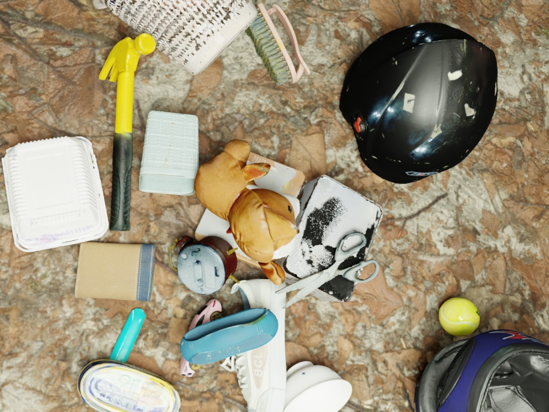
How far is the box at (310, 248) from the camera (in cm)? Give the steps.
Opposite edges: (204, 210), (355, 286)
True span: about 27.5 cm
Span in the image = sqrt((355 - 204)^2 + (286 - 210)^2) = 169 px
Focal length: about 520 px
Depth = focal length * true span / span in the image = 520 * 27.5 / 169 = 84.6 cm
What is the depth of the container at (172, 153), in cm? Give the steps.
Opposite edges: (168, 112), (168, 194)
True span: about 13.0 cm
Span in the image = 194 - 112 = 82 px
Depth = focal length * true span / span in the image = 520 * 13.0 / 82 = 82.4 cm
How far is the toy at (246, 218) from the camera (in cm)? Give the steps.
Opposite edges: (198, 169), (285, 276)
True span: about 19.7 cm
Span in the image = sqrt((285 - 198)^2 + (276 - 169)^2) = 138 px
Depth = focal length * true span / span in the image = 520 * 19.7 / 138 = 74.2 cm
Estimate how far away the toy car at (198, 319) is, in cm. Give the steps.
Opposite edges: (216, 299), (181, 375)
True span: about 12.7 cm
Span in the image = sqrt((216 - 181)^2 + (375 - 299)^2) = 84 px
Depth = focal length * true span / span in the image = 520 * 12.7 / 84 = 78.6 cm
